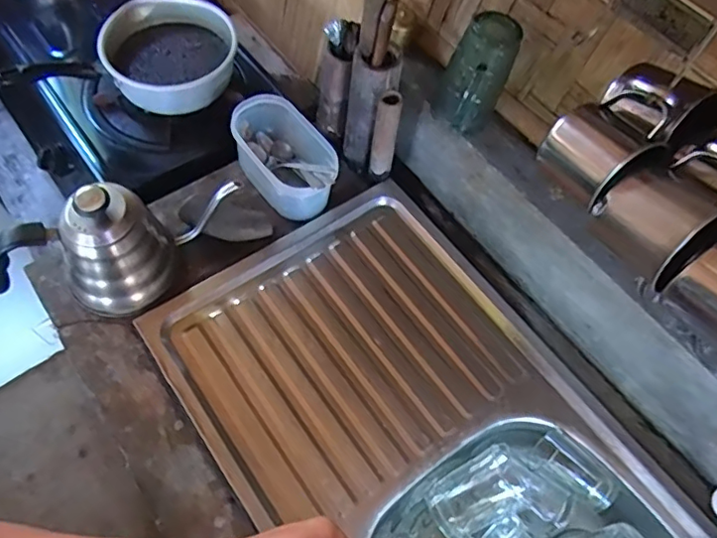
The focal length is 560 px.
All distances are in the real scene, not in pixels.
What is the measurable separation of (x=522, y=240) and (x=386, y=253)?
6.83 inches

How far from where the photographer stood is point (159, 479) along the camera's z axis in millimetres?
582

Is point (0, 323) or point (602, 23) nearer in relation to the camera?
point (602, 23)

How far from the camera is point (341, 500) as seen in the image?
0.600 metres

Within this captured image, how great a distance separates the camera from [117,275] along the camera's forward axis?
0.616 metres

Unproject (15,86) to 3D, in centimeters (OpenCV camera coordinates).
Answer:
(-45.2, -24.0, 69.9)

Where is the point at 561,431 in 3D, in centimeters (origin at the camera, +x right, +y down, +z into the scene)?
(23.4, 18.8, 66.6)

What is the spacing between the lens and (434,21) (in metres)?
0.747

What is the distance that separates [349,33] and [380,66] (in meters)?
0.089

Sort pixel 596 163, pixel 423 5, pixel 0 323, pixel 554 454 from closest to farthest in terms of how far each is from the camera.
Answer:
pixel 596 163
pixel 554 454
pixel 423 5
pixel 0 323

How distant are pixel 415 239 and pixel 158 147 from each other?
410 millimetres

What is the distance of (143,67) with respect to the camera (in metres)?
0.815

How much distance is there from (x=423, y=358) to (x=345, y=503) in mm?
197

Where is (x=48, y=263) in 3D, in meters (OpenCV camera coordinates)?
(-0.391, -0.007, 0.672)

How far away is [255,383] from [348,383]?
112 millimetres

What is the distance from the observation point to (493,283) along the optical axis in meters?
0.754

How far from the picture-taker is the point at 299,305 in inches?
27.79

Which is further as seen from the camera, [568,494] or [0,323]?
[0,323]

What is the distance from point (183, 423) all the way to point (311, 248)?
0.896 ft

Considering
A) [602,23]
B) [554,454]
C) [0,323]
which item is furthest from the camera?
[0,323]

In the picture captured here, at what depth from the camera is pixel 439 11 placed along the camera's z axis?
734mm

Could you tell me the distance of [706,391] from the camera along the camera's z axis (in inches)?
24.00

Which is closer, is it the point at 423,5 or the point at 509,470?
the point at 509,470
